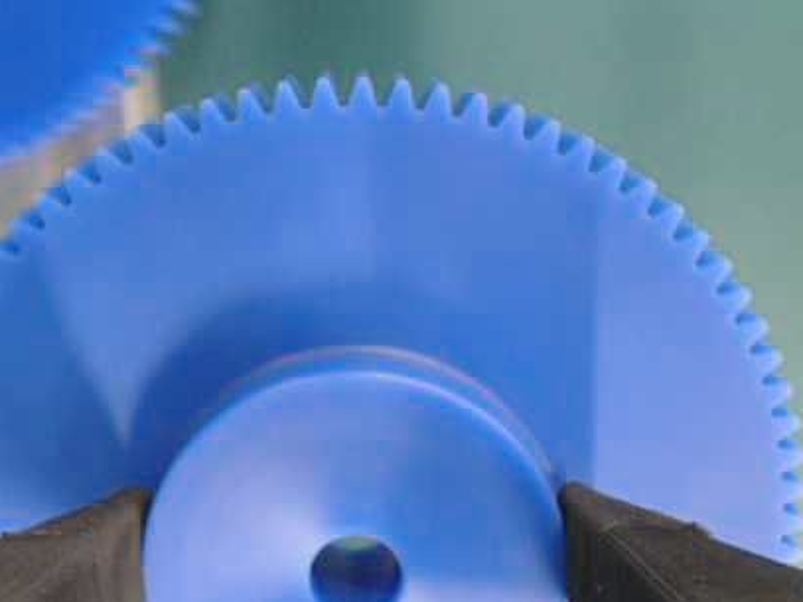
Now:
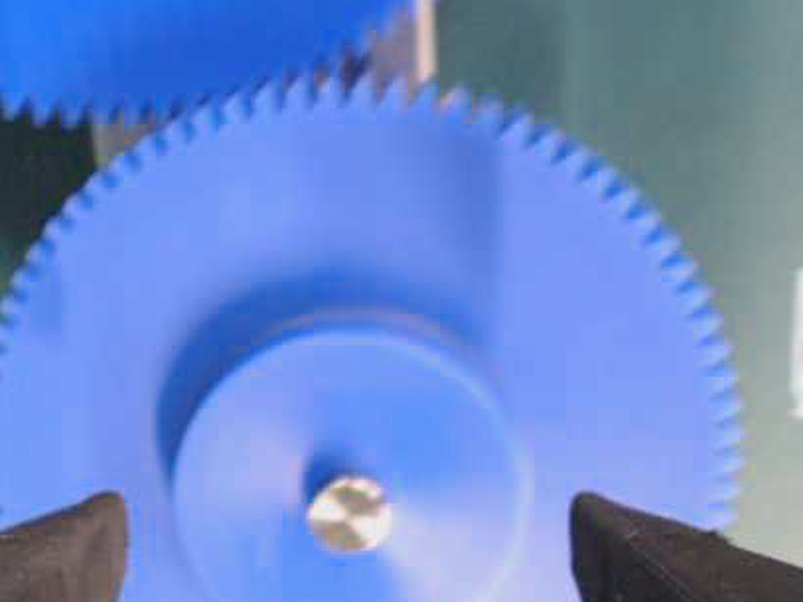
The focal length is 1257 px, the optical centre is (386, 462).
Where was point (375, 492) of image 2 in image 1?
moved
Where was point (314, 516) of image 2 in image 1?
moved
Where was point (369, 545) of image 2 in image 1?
moved
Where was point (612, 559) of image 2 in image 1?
on the gripper
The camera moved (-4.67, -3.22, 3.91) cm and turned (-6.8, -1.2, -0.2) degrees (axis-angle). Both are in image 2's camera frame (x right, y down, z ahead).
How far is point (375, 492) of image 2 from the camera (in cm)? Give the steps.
Match in image 1: it moved, so can't triangulate
Depth: about 19.4 cm
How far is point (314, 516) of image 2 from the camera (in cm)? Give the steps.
Match in image 1: it moved, so can't triangulate
Depth: about 19.4 cm
